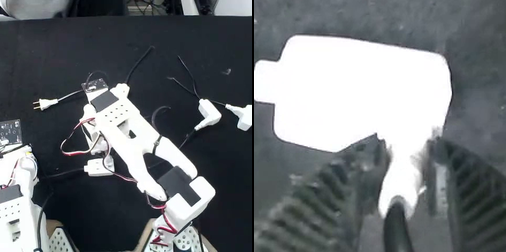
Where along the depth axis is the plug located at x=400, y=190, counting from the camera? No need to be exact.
Its depth is about 124 mm.
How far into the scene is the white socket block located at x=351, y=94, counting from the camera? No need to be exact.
It's about 150 mm away.
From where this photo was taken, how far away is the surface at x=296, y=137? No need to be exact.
163 mm.
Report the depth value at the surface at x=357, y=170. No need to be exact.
Around 119 mm.
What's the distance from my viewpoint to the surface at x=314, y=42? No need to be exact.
Somewhere near 152 mm.
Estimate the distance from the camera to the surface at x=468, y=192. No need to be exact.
Close to 110 mm.
